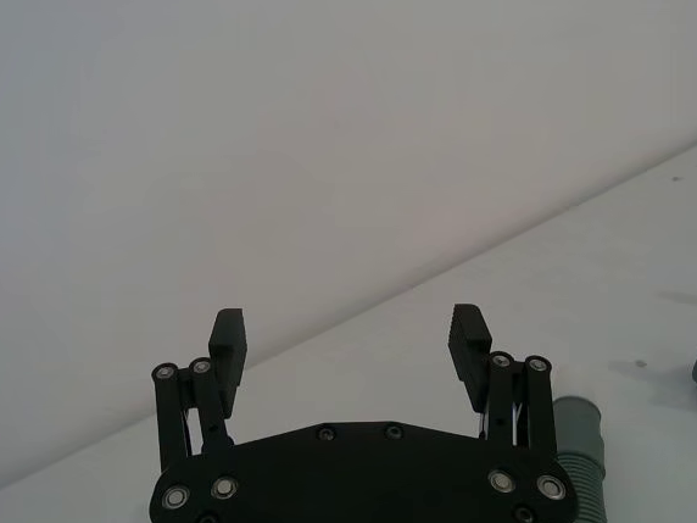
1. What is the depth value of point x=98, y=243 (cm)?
28.7 cm
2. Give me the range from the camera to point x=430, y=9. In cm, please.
32.7 cm
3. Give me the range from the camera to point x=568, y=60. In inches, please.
15.3 in
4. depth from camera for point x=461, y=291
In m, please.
0.351 m
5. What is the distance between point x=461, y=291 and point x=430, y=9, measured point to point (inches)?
7.7 in
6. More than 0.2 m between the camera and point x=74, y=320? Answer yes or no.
yes
